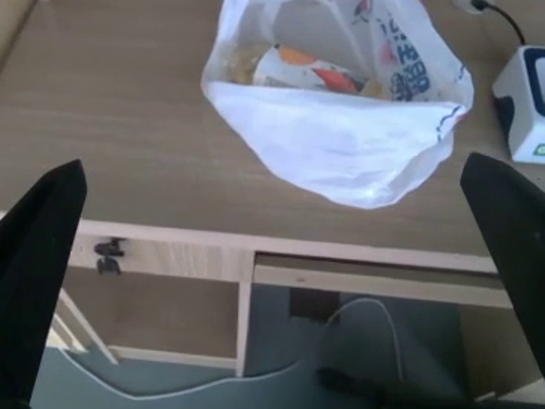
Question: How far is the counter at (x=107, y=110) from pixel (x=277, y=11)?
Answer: 9.2 in

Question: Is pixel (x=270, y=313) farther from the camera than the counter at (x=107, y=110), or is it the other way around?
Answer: pixel (x=270, y=313)

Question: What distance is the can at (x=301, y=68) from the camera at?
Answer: 19.5 in

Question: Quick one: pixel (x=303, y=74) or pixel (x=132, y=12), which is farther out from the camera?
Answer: pixel (x=132, y=12)

